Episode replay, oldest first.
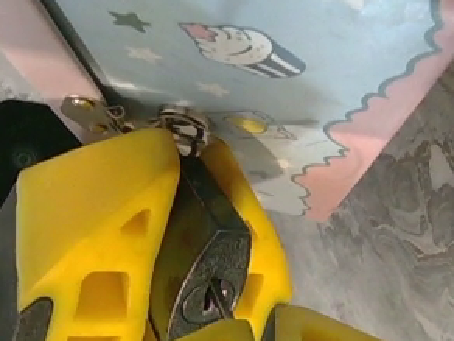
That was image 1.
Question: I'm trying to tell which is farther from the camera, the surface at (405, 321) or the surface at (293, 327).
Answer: surface at (405, 321)

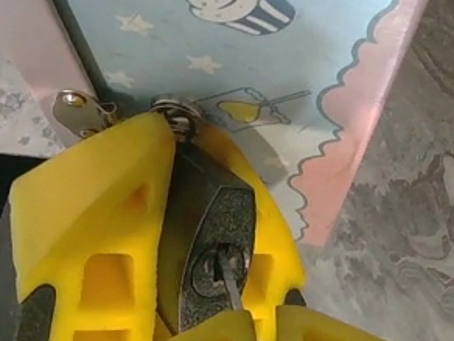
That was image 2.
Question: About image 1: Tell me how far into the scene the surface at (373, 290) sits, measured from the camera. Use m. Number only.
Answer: 0.340

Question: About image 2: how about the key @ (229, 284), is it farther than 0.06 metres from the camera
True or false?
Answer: True.

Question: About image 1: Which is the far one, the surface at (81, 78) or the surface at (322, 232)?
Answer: surface at (322, 232)

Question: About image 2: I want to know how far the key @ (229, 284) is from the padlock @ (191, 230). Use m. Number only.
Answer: 0.012

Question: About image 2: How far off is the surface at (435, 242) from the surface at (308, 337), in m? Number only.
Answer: 0.181

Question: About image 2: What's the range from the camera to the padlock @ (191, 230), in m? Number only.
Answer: 0.113

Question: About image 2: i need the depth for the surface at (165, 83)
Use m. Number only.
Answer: 0.120

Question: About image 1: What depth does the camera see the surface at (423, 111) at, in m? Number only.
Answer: 0.232

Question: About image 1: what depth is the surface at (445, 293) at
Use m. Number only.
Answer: 0.243

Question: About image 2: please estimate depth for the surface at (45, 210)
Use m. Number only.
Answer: 0.118

